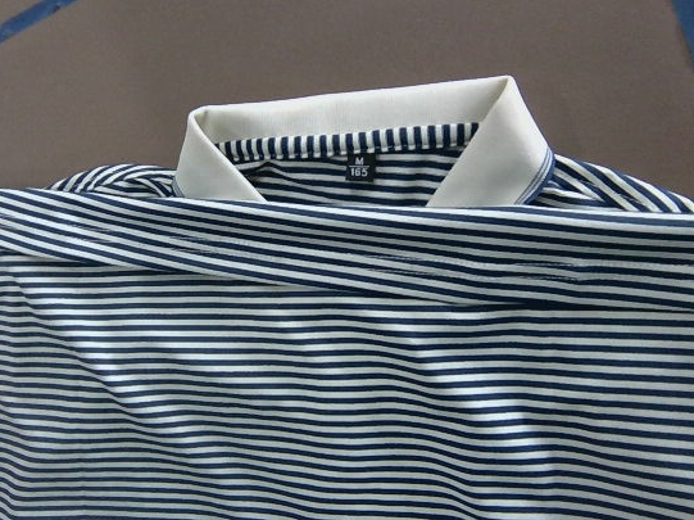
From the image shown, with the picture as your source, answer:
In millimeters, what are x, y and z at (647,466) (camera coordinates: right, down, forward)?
(127, 88, 255)

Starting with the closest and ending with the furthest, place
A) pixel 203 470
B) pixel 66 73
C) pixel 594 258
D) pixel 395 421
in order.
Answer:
pixel 594 258 → pixel 395 421 → pixel 203 470 → pixel 66 73

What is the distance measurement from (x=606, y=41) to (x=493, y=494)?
21.0 cm

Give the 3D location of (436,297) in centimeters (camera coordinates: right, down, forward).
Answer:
(3.9, 1.6, 26.2)

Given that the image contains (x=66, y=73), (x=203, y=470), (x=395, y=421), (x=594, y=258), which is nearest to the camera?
(x=594, y=258)

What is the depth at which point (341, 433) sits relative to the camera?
0.28 metres

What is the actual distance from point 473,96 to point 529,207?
5.5cm

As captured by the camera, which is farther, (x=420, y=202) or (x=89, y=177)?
(x=89, y=177)

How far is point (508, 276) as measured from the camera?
25.5 cm

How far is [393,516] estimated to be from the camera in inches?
11.21

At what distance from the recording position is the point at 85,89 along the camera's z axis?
33.2 centimetres

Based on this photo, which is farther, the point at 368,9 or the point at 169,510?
the point at 169,510

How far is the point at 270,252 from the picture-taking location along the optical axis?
10.74 inches

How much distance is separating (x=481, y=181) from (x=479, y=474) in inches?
5.17

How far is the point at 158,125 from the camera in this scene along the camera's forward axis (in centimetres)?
32.2

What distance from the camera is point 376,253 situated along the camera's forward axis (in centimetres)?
26.3

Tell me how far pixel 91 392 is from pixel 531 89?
0.885 ft

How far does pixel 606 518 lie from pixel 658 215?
0.13m

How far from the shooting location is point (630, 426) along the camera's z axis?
0.26 m

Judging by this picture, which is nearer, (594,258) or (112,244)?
(594,258)

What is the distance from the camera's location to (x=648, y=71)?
10.40 inches

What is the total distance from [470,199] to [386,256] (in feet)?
0.14

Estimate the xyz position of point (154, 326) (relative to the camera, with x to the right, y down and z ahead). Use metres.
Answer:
(-0.098, 0.034, 0.299)
